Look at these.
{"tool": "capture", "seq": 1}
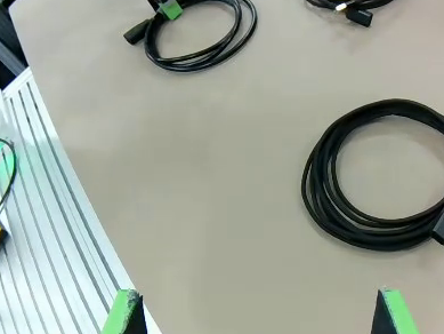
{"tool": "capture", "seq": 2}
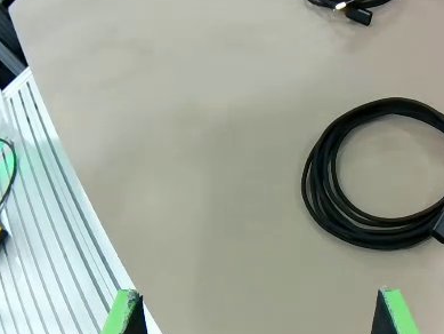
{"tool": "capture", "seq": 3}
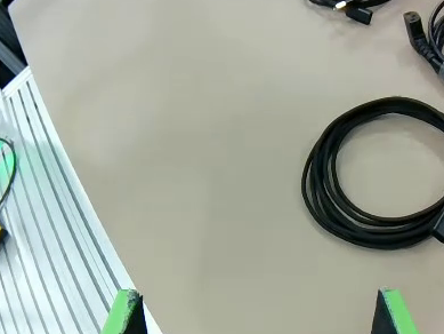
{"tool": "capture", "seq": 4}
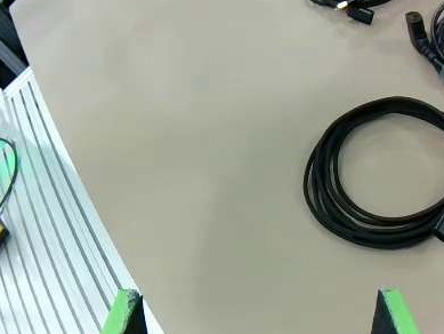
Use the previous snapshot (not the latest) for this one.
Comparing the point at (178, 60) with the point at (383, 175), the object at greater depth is the point at (178, 60).
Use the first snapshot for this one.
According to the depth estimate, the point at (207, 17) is 56 centimeters from the camera.
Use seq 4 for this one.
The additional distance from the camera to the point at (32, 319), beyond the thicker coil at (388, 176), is 25 centimeters.
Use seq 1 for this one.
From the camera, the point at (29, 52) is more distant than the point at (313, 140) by 32 centimeters.
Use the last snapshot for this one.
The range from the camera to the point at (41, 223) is 69 centimeters.
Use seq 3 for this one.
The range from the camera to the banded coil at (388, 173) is 36 centimeters.
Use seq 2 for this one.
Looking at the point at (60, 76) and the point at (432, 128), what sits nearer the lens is the point at (432, 128).
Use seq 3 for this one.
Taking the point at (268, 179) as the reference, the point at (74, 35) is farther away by 28 centimeters.
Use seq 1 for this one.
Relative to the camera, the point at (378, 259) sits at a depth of 32 centimeters.
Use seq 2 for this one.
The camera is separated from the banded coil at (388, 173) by 36 centimeters.
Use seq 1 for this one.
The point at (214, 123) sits 46 centimeters from the camera.
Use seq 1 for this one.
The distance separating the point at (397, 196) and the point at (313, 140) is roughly 10 centimeters.
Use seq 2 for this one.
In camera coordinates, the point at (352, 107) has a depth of 41 centimeters.
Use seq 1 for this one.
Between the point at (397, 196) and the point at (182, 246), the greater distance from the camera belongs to the point at (182, 246).
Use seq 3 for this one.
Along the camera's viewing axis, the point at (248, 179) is 41 centimeters out.
